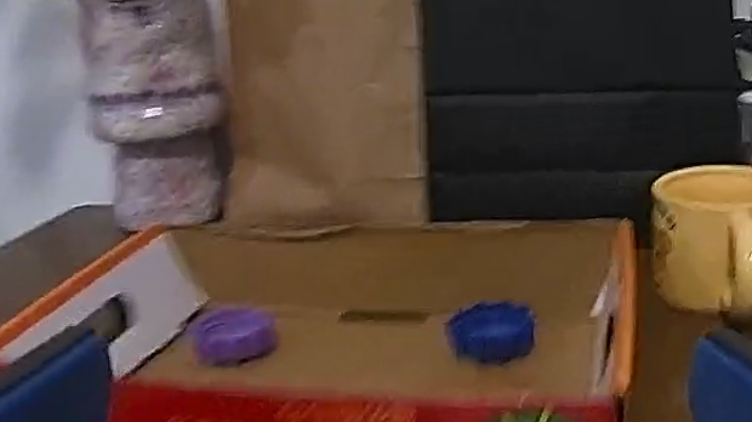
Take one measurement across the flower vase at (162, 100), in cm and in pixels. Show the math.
Real span ≈ 12.8 cm
Edge pixels: (90, 109), (222, 93)
Span in pixels = sqrt((222 - 90)^2 + (109 - 93)^2) = 133 px
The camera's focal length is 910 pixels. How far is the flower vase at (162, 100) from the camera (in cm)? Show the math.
Distance = focal length * real span / span in pixels = 910 * 12.8 / 133 = 87.6 cm
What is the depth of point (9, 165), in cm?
103.0
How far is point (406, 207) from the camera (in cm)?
78.0
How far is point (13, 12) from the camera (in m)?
0.978
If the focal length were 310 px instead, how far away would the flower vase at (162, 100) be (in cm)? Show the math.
Distance = focal length * real span / span in pixels = 310 * 12.8 / 133 = 29.8 cm
